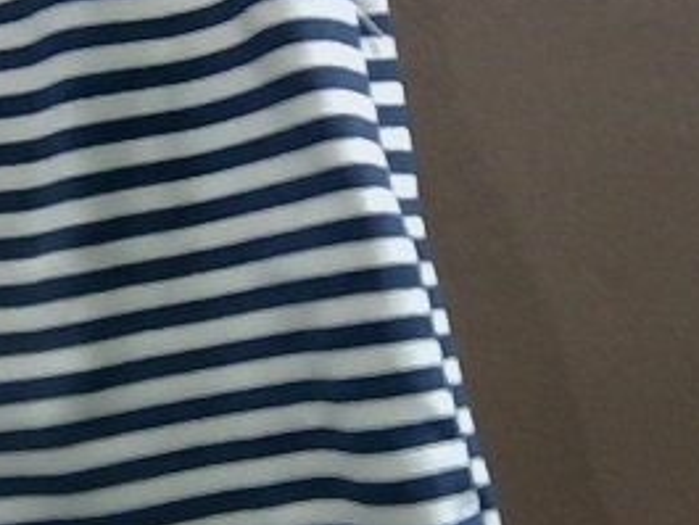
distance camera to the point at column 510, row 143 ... 17 centimetres
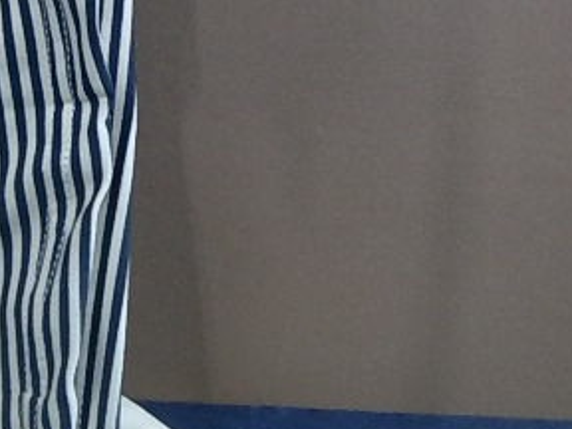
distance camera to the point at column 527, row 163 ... 28 centimetres
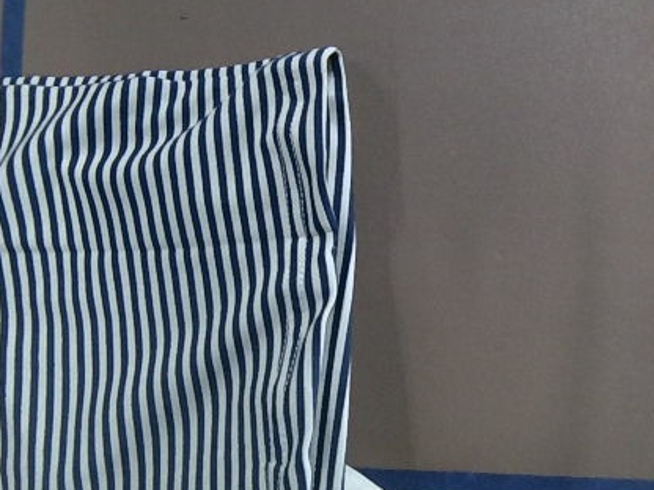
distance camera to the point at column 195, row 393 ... 29 centimetres
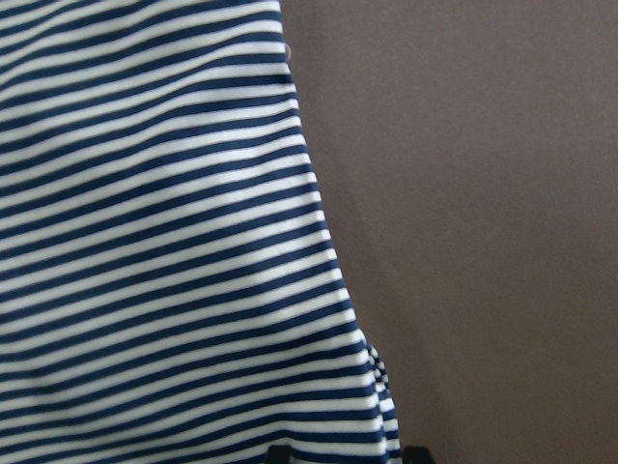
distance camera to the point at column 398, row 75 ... 15 centimetres
